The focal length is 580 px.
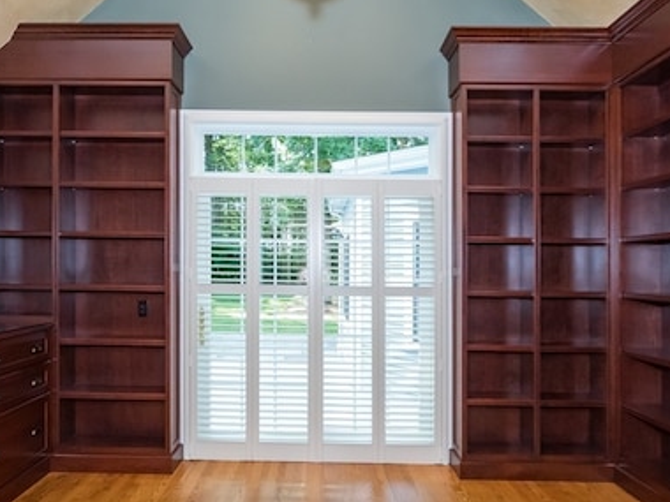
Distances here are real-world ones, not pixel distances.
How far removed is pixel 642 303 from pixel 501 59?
1.76 metres

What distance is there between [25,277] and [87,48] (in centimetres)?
159

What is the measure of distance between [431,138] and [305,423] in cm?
212

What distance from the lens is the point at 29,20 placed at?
359 centimetres

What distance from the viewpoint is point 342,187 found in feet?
12.7

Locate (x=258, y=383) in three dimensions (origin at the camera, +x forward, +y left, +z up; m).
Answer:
(3.87, 0.52, -0.89)

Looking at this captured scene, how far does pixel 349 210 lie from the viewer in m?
3.89

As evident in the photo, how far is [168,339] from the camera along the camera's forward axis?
364 centimetres

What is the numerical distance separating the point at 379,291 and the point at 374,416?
836 mm

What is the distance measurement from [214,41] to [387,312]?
219 cm

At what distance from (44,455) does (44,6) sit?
9.25 feet

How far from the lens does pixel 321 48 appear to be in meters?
3.92

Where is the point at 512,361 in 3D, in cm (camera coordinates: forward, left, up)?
(394, -119, -75)

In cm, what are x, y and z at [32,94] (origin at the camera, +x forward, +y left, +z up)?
(384, 206, 107)

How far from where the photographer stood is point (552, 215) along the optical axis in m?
3.91

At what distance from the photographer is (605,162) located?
3.68 m

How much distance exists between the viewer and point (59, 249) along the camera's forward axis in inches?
143

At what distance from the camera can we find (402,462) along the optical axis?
3.85m
